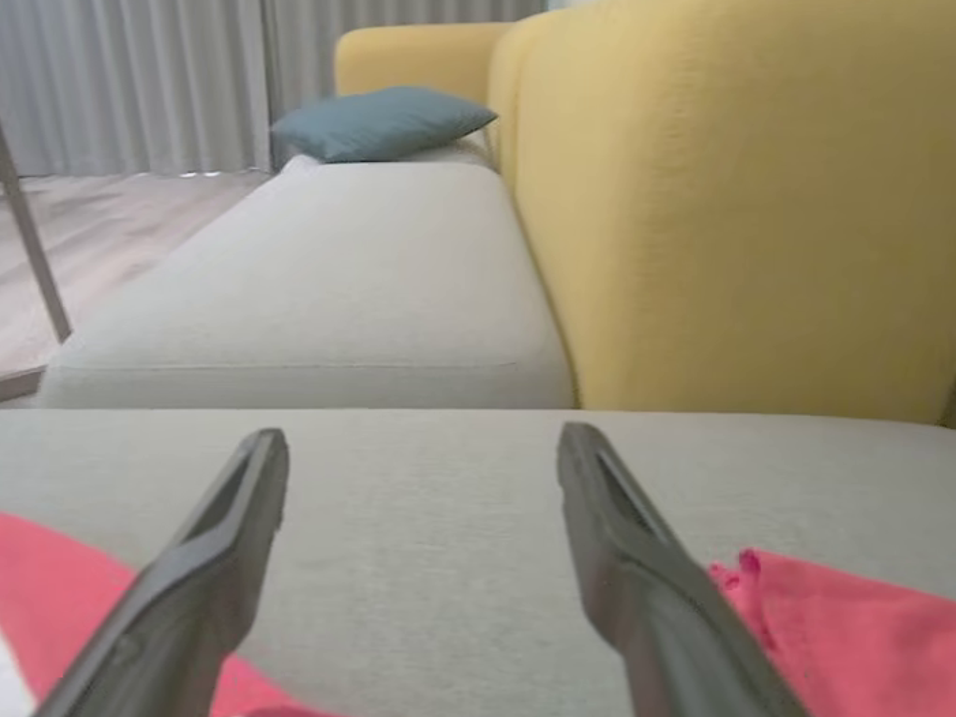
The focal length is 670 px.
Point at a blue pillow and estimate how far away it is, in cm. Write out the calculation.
Pixel: (378, 126)
Endpoints: (290, 143), (482, 106)
Apparent size = √((482 − 290)² + (143 − 106)²) = 196 px
Real size ≈ 51.0 cm
Distance from the camera = focal length × real size ÷ apparent size = 670 × 51.0 ÷ 196 = 174.3 cm
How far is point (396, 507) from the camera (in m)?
0.369
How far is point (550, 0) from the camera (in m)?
3.124
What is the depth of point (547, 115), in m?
1.005
